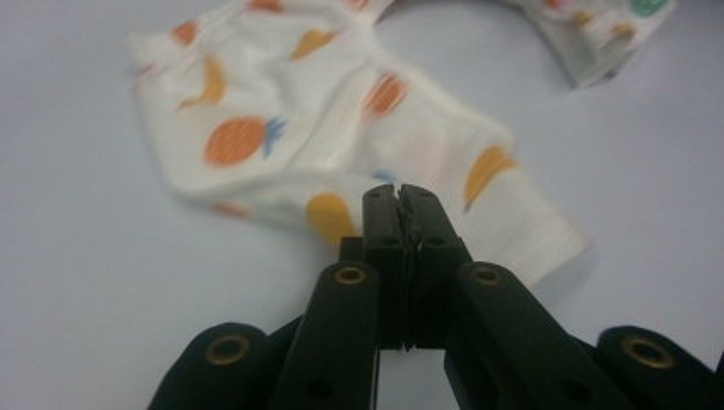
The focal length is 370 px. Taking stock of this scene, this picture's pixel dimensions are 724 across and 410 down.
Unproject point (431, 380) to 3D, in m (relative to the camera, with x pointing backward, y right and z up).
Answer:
(-0.134, 0.025, -0.063)

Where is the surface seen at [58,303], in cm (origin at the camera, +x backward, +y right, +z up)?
(-15.9, -13.1, -4.2)

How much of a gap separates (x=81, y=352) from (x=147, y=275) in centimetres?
3.7

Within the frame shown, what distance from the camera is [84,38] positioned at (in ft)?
0.83

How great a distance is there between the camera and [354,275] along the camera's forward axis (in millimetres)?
77

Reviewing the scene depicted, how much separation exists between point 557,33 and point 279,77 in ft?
0.53

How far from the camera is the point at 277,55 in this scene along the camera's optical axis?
0.716ft

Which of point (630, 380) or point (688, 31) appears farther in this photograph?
point (688, 31)

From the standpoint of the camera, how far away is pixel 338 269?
3.08 inches

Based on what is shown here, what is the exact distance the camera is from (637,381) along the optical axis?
0.05 metres

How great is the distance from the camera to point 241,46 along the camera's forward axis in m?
0.22

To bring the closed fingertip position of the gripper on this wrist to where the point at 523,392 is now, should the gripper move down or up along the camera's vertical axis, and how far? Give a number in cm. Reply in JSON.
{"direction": "down", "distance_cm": 1.7}

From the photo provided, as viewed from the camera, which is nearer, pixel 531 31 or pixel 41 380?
pixel 41 380

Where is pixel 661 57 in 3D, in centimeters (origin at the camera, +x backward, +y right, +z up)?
(-20.7, 16.8, 8.3)

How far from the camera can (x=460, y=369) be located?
74 millimetres

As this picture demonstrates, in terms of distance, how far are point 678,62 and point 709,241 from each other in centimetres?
11.1

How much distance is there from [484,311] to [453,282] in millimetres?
12

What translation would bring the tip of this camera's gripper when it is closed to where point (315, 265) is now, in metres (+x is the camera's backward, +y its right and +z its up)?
(-0.045, -0.030, -0.018)

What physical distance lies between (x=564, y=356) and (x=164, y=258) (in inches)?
6.40

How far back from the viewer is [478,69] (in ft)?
0.69

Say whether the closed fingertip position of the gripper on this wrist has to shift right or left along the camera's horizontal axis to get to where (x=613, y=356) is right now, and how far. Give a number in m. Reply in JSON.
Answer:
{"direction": "right", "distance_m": 0.029}

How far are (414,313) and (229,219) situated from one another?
0.12 meters

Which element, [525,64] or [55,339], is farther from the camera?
[525,64]

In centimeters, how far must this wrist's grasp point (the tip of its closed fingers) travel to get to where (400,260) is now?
3.1

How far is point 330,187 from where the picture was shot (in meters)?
0.17

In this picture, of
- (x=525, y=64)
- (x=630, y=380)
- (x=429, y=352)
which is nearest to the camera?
(x=630, y=380)

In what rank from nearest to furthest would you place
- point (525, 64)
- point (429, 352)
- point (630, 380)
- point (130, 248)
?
point (630, 380), point (429, 352), point (130, 248), point (525, 64)
